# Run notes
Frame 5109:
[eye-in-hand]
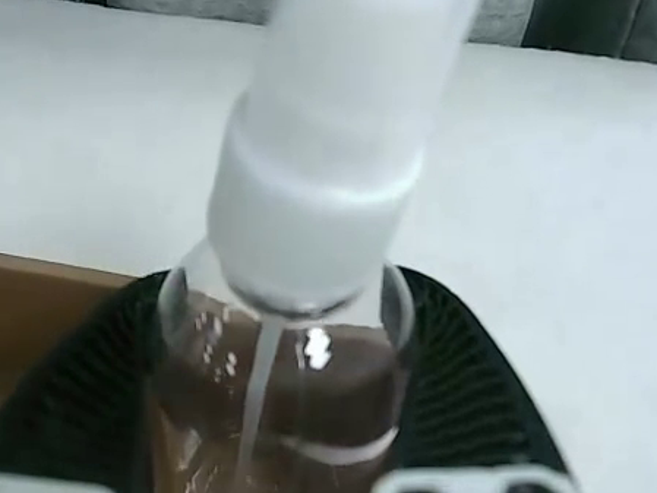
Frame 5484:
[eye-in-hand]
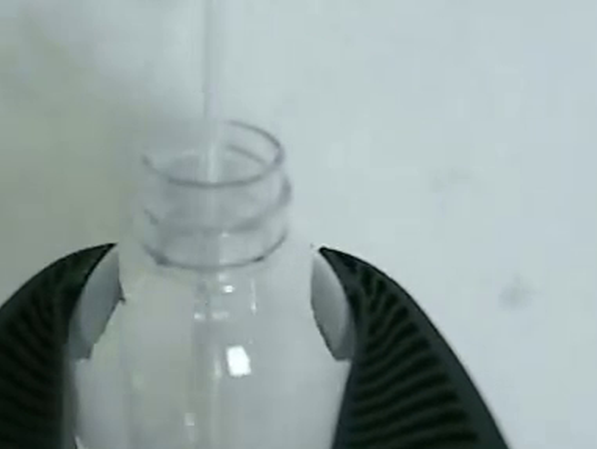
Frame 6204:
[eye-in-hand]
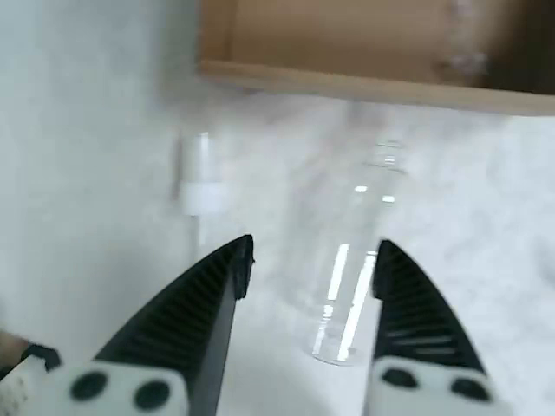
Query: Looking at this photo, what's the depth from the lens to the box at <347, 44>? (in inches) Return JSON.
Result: {"estimate_in": 7.8}
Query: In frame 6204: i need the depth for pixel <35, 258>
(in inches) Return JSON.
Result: {"estimate_in": 9.0}
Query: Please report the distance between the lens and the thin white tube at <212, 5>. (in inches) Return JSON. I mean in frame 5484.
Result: {"estimate_in": 5.2}
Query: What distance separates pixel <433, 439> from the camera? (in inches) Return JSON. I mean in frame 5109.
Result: {"estimate_in": 3.5}
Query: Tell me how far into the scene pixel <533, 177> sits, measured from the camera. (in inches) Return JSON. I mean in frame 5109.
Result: {"estimate_in": 9.5}
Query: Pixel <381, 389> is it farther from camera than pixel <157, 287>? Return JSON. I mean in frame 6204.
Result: {"estimate": false}
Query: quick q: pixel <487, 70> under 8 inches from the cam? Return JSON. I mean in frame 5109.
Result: {"estimate": false}
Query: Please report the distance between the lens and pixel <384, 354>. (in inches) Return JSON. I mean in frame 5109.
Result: {"estimate_in": 4.3}
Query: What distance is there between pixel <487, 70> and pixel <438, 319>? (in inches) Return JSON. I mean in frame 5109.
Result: {"estimate_in": 7.6}
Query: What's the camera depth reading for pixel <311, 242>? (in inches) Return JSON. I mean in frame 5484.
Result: {"estimate_in": 6.0}
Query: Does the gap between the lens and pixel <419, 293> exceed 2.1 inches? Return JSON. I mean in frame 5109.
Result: {"estimate": true}
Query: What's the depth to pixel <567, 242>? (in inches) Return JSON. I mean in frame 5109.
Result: {"estimate_in": 8.9}
